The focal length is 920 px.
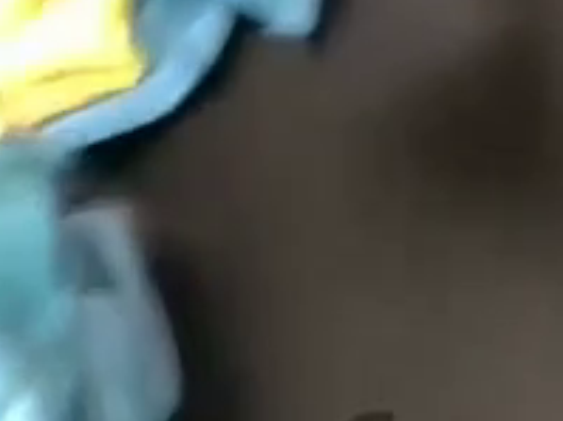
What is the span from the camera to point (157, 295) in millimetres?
468

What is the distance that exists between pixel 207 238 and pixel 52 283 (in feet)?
0.257

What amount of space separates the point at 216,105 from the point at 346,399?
0.554 ft

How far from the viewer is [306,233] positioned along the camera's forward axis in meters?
0.440

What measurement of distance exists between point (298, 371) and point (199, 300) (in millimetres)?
65

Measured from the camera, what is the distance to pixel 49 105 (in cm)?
51.1

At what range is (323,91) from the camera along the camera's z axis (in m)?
0.460

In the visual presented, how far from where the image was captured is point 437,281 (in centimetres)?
40.1

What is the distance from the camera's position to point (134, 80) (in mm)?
501

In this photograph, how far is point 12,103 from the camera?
52.0cm

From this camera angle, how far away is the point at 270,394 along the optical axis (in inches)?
16.66

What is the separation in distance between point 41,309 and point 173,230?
8.4cm

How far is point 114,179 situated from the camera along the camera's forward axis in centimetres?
50.3

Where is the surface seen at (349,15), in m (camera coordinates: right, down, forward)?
(0.035, -0.095, 0.467)

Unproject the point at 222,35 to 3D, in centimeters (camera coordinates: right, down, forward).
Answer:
(-2.6, -8.6, 49.0)

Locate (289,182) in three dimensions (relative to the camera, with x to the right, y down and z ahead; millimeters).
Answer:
(6, -13, 453)

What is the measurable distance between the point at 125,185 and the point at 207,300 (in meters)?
0.082

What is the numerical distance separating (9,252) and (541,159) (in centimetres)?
23.0
